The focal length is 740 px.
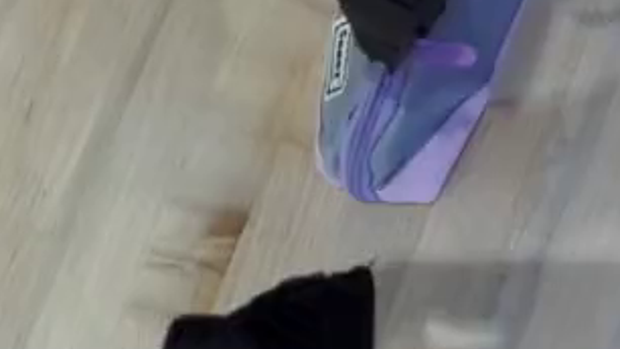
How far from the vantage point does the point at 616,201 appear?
0.368 metres

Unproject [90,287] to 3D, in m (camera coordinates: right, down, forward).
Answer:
(-0.121, 0.063, 0.418)

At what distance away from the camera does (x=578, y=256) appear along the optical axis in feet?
1.202

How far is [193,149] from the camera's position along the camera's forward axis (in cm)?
42.1

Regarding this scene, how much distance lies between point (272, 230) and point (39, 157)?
0.144 meters

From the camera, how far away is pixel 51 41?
452 mm

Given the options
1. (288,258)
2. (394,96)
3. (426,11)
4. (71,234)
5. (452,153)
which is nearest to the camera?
(426,11)

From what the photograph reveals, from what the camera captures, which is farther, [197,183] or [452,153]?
[197,183]

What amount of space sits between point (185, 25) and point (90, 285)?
0.511ft

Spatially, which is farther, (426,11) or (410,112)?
(410,112)

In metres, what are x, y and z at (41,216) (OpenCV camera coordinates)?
(-0.151, 0.024, 0.432)

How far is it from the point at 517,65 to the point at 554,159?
5.4 cm

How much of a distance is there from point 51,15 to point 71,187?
0.342ft

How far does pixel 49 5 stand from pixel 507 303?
0.314m

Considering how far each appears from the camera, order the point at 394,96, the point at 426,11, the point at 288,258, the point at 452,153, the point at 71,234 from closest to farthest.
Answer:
1. the point at 426,11
2. the point at 394,96
3. the point at 452,153
4. the point at 288,258
5. the point at 71,234

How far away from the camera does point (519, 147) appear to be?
38.4 cm

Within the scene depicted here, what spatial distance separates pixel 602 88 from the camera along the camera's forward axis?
381 mm

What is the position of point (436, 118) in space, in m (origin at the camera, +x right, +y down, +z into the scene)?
(0.060, -0.026, 0.344)

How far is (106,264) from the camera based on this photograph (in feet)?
1.372

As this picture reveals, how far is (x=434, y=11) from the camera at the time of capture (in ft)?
0.632

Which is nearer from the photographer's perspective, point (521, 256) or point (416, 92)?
point (416, 92)

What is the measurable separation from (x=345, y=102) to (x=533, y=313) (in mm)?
145

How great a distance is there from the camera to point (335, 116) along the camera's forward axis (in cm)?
34.7
